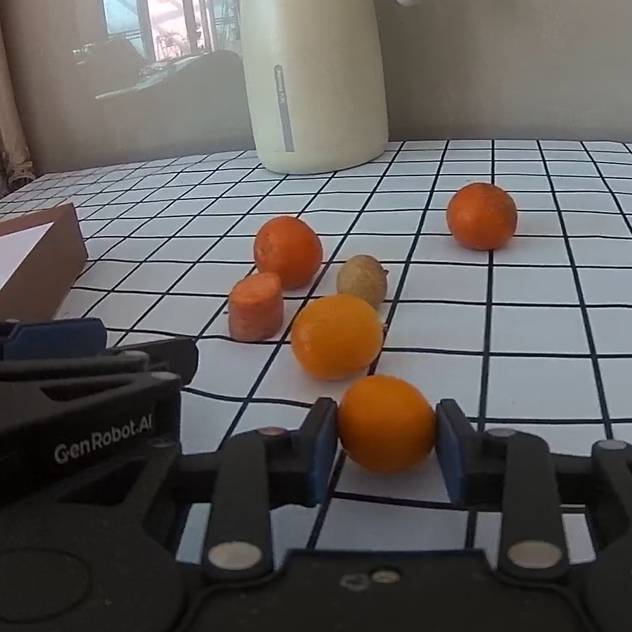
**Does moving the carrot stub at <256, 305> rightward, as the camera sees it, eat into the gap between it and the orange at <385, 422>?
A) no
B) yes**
B

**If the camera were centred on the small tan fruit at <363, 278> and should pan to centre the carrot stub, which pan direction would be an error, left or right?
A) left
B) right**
B

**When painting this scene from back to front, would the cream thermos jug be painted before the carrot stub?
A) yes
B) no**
A

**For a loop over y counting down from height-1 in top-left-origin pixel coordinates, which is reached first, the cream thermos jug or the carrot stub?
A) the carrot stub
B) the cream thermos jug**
A

